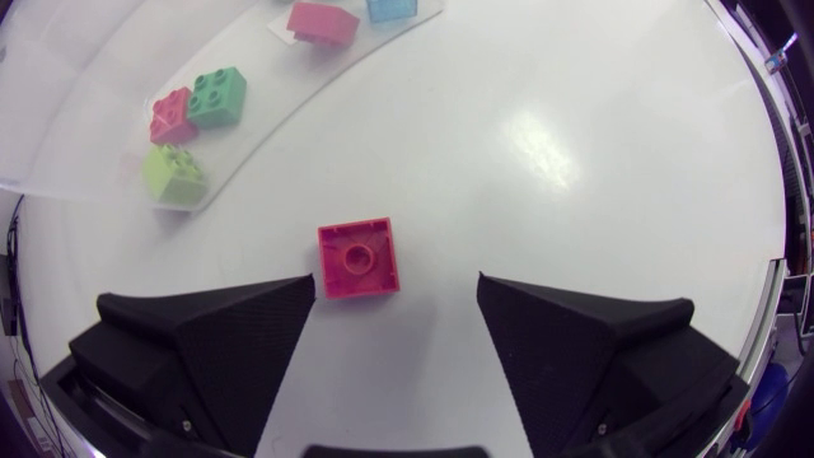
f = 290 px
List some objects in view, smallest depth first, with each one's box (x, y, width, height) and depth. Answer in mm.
- green toy block: [142, 145, 65, 61], 116 mm
- red toy block: [318, 218, 81, 81], 125 mm
- red toy block: [150, 88, 48, 57], 136 mm
- red toy block: [286, 3, 74, 43], 137 mm
- green toy block: [187, 67, 60, 61], 137 mm

